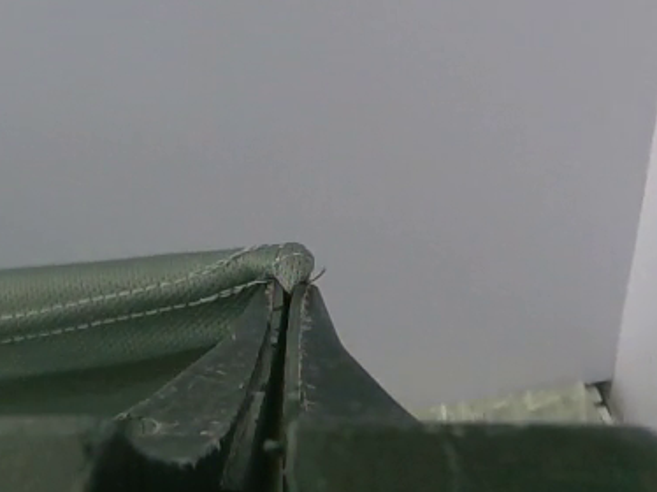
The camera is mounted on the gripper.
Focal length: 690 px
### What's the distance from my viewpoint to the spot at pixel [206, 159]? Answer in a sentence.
The spot at pixel [206, 159] sits 56.9 cm from the camera.

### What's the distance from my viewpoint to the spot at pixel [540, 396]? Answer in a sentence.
The camera depth at the spot at pixel [540, 396] is 81.0 cm.

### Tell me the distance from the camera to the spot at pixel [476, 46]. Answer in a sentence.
From where the picture was taken, the spot at pixel [476, 46] is about 52.8 cm away.

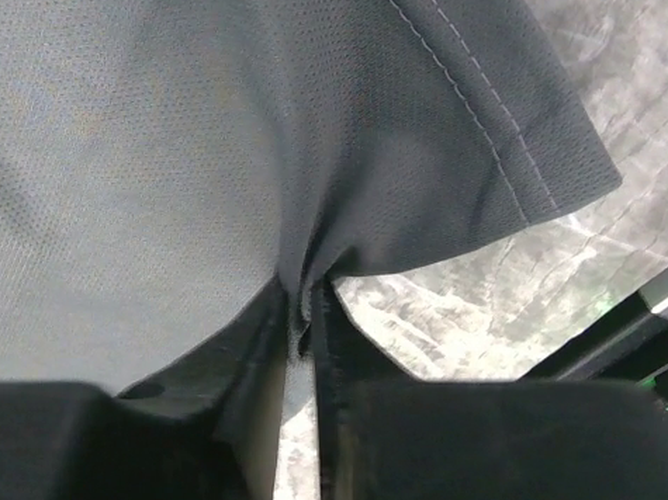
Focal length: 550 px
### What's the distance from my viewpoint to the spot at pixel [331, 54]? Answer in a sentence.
The spot at pixel [331, 54] sits 10.6 cm from the camera.

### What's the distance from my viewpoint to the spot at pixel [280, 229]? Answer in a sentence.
The camera depth at the spot at pixel [280, 229] is 13.8 cm.

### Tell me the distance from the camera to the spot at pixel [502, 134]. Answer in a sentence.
From where the picture was taken, the spot at pixel [502, 134] is about 11.8 cm away.

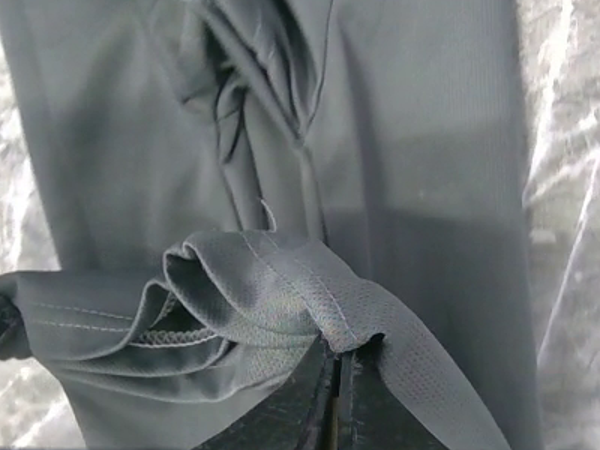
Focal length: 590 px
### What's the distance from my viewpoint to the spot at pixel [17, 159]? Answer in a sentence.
The spot at pixel [17, 159] sits 30.9 cm from the camera.

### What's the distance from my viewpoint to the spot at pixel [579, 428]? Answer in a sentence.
The camera depth at the spot at pixel [579, 428] is 20.3 cm.

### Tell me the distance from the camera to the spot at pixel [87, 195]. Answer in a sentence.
From where the picture was taken, the spot at pixel [87, 195] is about 28.8 cm away.

